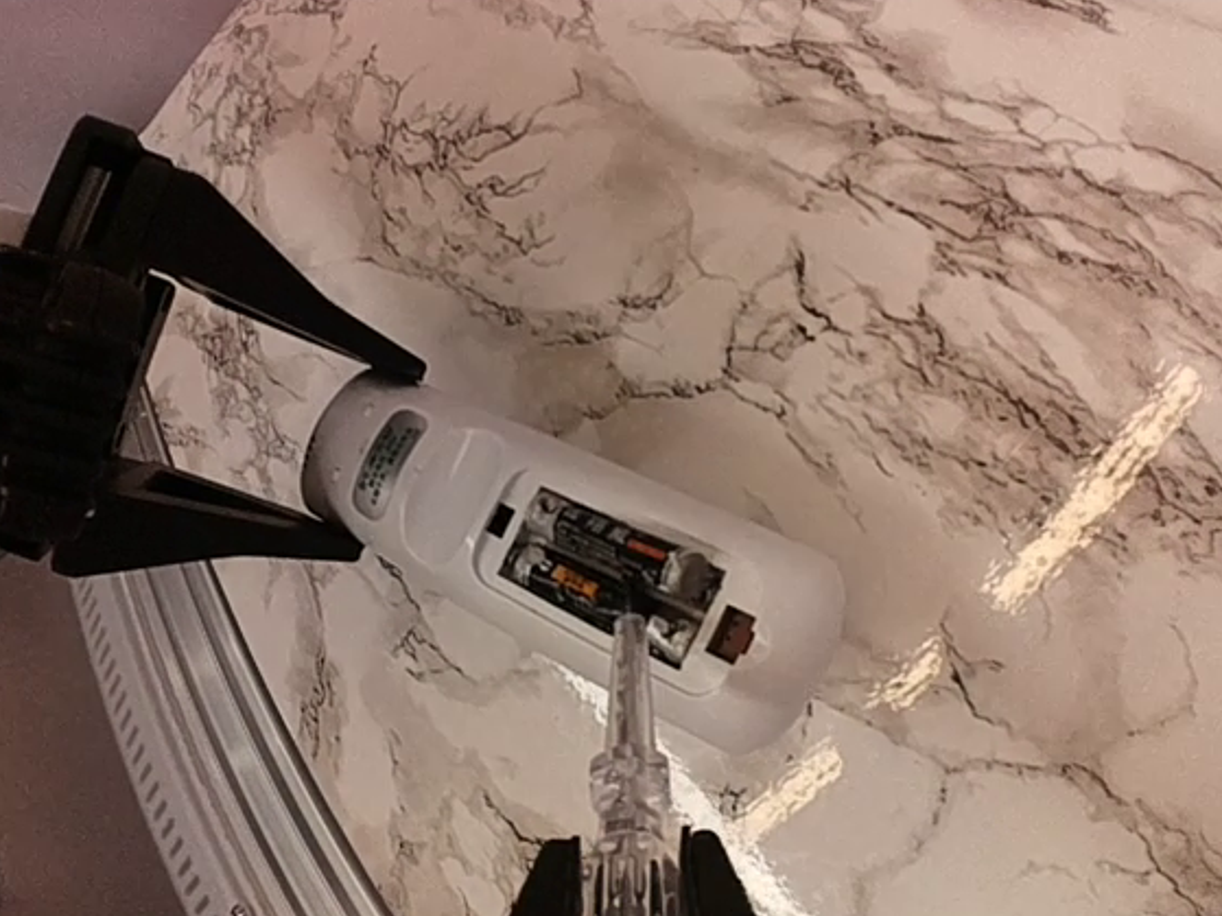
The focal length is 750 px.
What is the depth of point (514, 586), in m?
0.158
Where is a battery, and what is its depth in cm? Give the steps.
Pixel: (586, 534)
Endpoints: (530, 511), (713, 585)
Apparent size = √((713 - 530)² + (585 - 511)²) = 197 px
Physical size ≈ 4.2 cm
Distance = focal length · physical size / apparent size = 750 · 4.2 / 197 = 16.0 cm
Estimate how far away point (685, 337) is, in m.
0.221
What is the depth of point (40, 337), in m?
0.068
